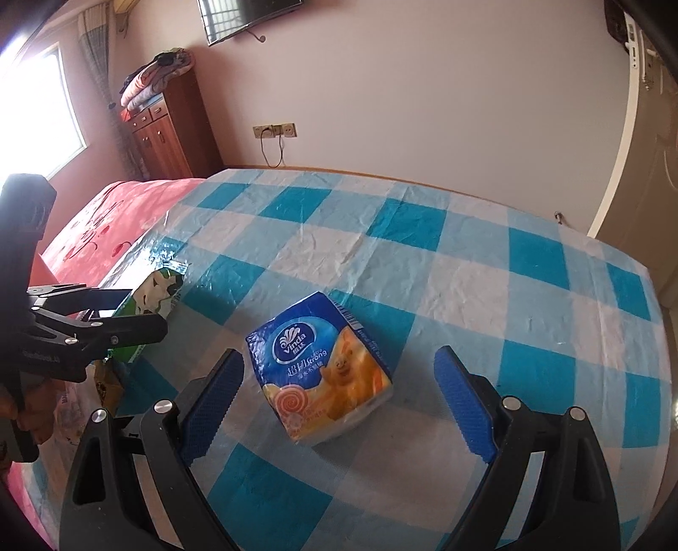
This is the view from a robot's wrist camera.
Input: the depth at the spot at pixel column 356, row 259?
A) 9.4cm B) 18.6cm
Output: B)
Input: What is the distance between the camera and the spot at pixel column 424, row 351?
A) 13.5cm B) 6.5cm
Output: A)
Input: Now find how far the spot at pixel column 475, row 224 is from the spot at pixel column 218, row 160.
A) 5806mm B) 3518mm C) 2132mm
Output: C)
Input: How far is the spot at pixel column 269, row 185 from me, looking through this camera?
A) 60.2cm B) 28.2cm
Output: B)
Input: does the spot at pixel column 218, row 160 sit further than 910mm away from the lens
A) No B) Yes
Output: B)
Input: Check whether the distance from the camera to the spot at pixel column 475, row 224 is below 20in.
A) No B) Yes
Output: B)
